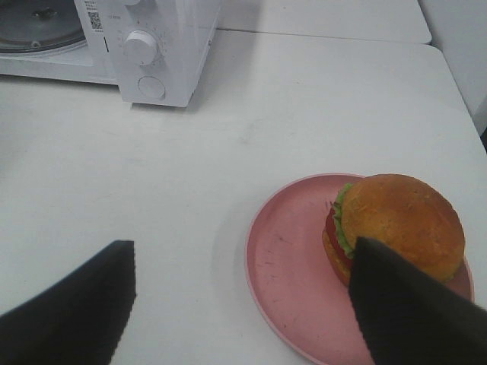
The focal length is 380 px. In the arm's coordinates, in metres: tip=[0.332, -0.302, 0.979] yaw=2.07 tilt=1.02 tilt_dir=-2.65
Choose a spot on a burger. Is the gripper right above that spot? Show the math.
Burger: at (399, 229)
Where the gripper would land: below the image
Error right in the image ≈ 0.131 m
Error up in the image ≈ 0.097 m
Image right, in the arm's axes = (cos(yaw), sin(yaw)) = (cos(2.07), sin(2.07)) = (-0.479, 0.878)
Image up, in the arm's axes = (-sin(yaw), cos(yaw)) = (-0.878, -0.479)
Move = error right × image right + error up × image up = 0.131 × (-0.479, 0.878) + 0.097 × (-0.878, -0.479) = (-0.148, 0.069) m
Goal = tip + move = (0.332, -0.302) + (-0.148, 0.069) = (0.184, -0.233) m
Distance to move = √((-0.148)² + 0.069²) = 0.163 m
Lined up (within 0.02 m)? 0.163 ≥ 0.02, so no
